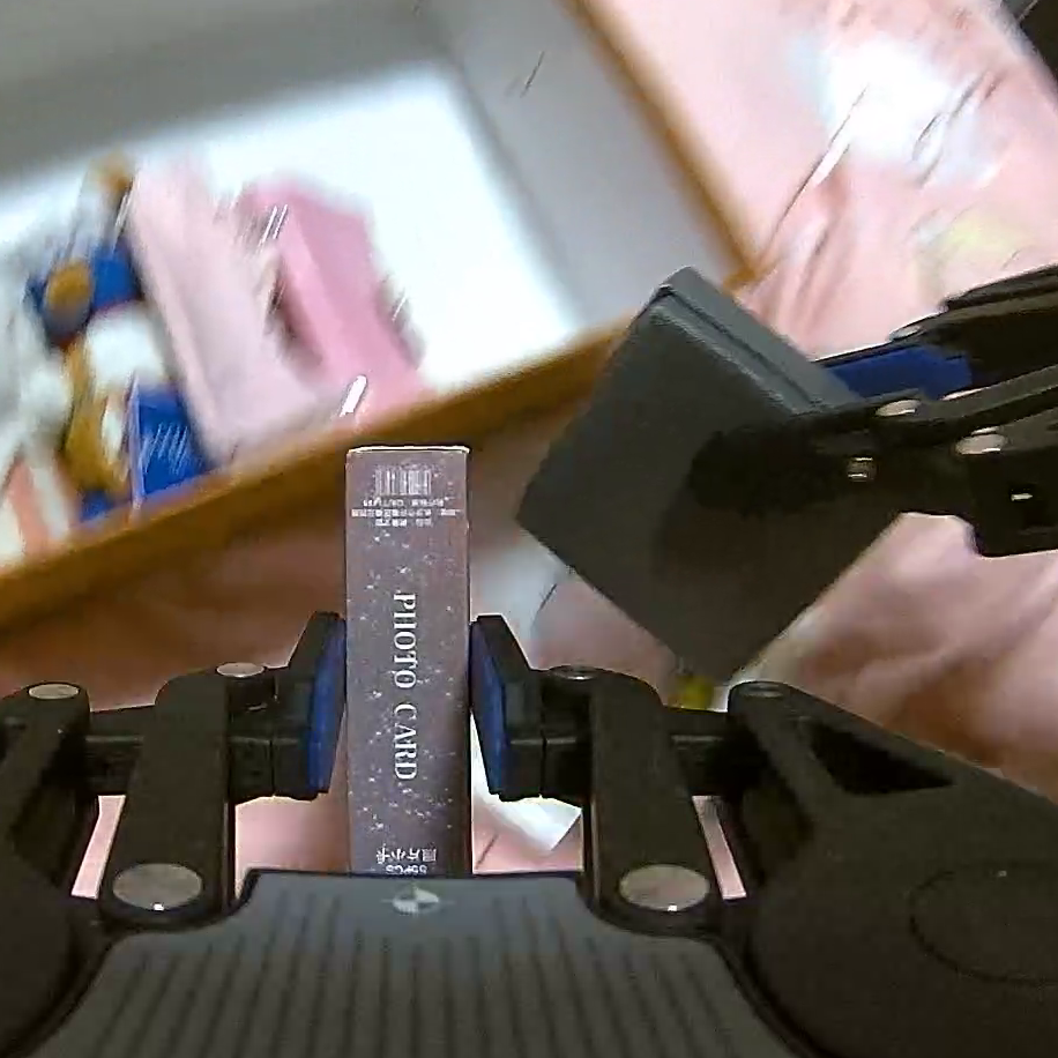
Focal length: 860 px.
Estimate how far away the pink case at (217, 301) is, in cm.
26.3
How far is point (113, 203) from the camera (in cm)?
27.2
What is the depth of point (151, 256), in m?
0.252
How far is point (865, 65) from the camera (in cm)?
49.2
